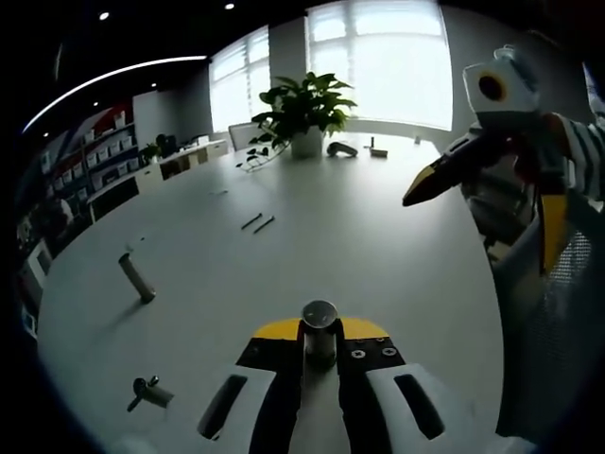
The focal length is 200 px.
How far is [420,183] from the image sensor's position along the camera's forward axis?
170 mm

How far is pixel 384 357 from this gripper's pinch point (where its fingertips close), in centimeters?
5.4

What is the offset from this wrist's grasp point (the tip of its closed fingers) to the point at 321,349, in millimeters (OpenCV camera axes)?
(0, 19, 0)

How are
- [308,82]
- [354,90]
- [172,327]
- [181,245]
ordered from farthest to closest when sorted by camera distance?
[354,90] > [308,82] > [181,245] > [172,327]

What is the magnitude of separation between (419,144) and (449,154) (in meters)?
1.31

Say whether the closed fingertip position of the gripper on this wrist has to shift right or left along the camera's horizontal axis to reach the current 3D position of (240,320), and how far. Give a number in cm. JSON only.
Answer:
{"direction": "left", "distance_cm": 7.7}

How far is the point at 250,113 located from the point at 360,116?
1.91 meters

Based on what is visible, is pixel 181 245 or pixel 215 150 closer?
pixel 181 245

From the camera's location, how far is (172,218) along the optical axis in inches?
14.53

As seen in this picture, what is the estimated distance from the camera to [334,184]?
0.47 metres

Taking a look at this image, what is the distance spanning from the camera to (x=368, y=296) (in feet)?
0.62

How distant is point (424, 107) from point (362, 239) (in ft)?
7.31

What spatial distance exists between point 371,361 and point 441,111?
2411mm

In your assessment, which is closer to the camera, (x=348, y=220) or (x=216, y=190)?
(x=348, y=220)

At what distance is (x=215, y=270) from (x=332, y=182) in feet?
1.14

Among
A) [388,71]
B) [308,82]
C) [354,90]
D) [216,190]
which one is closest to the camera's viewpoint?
[216,190]

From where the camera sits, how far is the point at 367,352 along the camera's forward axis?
7.2 cm

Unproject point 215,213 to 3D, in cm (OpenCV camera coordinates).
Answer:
(-20.9, -3.7, 37.4)

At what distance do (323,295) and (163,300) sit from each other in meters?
0.20

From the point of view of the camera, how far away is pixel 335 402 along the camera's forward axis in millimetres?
105

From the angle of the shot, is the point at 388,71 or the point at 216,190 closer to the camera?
the point at 216,190

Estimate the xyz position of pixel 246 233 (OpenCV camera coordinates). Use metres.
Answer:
(-0.110, 0.003, 0.302)

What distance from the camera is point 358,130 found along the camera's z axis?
2.14 meters

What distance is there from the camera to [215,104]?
3025mm

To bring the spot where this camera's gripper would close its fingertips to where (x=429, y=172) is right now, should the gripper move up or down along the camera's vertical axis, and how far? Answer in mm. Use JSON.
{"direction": "up", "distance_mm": 116}

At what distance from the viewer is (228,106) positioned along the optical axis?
2927 mm

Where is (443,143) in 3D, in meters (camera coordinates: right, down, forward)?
(1.387, -0.960, 1.711)
